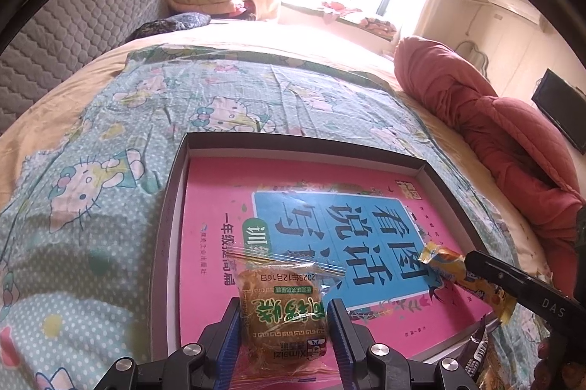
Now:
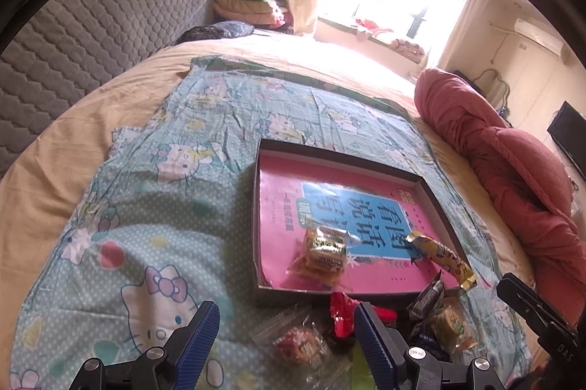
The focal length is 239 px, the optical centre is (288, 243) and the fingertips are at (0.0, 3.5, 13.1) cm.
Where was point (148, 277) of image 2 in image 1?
out of view
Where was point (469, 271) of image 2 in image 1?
[507, 297]
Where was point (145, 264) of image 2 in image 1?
[34, 369]
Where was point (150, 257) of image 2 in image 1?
[40, 355]
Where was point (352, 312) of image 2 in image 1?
out of view
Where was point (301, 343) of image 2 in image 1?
out of view
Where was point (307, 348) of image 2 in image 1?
out of view
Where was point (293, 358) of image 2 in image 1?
out of view
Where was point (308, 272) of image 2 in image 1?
[264, 365]
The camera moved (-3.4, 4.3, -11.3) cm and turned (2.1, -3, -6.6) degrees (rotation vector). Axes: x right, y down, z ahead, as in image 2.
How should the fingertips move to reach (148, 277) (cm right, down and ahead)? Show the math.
Match in image 1: out of view, so can't triangulate
Depth by eye ~ 17.5 cm
Right of the camera ~ -11.8 cm
Down from the camera ~ 2.9 cm
Offset = (right, down, depth) - fingertips = (-11.8, 2.9, 17.5) - (0.0, 3.5, 13.1) = (-11.8, -0.6, 4.4) cm
If I closed now, would that point be between the fingertips? no
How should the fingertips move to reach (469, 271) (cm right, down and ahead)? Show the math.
Match in image 1: (507, 297)
Lens distortion: too large to triangulate
Depth by eye ~ 25.0 cm
Right of the camera ~ 24.0 cm
Down from the camera ~ 3.8 cm
Offset = (right, down, depth) - fingertips = (24.0, 3.8, 25.0) - (0.0, 3.5, 13.1) = (24.0, 0.3, 11.9) cm
If I closed now, would that point be between the fingertips? no
